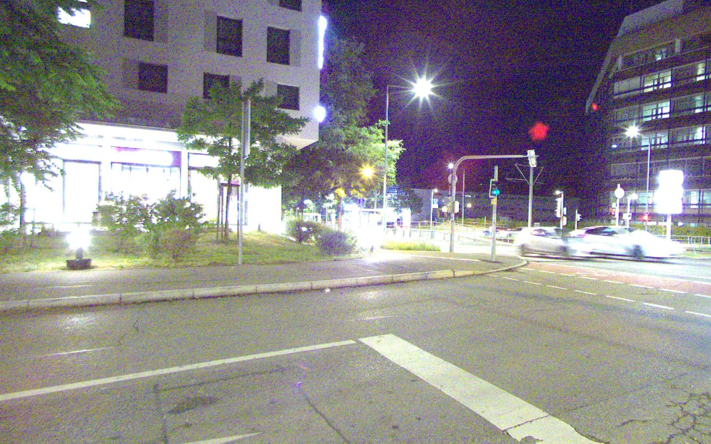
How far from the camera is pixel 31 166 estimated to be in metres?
8.83

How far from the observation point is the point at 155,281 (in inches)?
282

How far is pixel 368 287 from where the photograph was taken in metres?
8.15

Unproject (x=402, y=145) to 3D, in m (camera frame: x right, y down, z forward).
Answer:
(4.13, -6.40, 35.03)

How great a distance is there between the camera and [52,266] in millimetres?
7975

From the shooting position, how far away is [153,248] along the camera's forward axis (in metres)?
9.85

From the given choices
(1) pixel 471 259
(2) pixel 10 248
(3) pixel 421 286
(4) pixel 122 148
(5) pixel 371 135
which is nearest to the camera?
(3) pixel 421 286

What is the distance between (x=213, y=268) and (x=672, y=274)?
41.5ft

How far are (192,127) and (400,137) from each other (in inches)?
815

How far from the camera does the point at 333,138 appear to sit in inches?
1196

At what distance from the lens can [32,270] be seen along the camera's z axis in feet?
24.5

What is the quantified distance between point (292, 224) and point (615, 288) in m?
12.1

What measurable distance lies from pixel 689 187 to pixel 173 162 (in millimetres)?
58911

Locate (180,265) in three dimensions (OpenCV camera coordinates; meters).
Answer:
(-3.75, 0.90, 8.73)

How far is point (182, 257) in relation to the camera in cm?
956

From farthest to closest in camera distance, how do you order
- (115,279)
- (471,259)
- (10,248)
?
(471,259) > (10,248) > (115,279)

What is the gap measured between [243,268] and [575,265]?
10847 mm

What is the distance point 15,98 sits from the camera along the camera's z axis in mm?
9321

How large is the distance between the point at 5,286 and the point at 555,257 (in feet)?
57.3

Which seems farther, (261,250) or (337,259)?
(261,250)

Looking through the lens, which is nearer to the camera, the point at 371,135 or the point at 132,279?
the point at 132,279

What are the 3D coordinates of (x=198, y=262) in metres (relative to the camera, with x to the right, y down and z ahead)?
(-3.55, 0.89, 9.19)

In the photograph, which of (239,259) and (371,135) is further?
(371,135)
